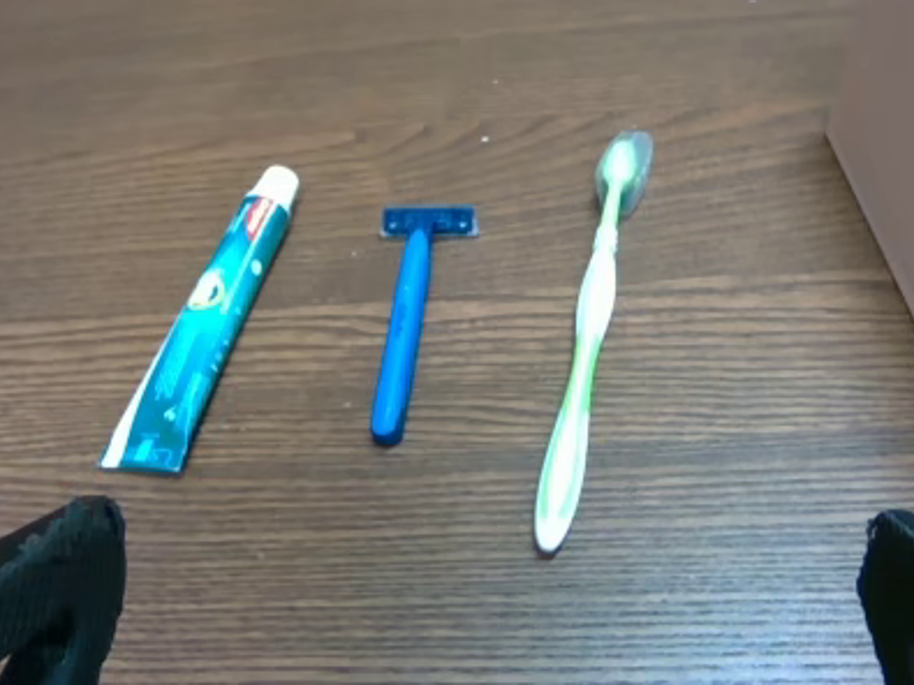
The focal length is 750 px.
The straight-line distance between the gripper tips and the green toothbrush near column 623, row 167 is 9.7in.
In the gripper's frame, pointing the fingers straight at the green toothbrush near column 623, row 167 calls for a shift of 2.1in to the right and 1.2in down.
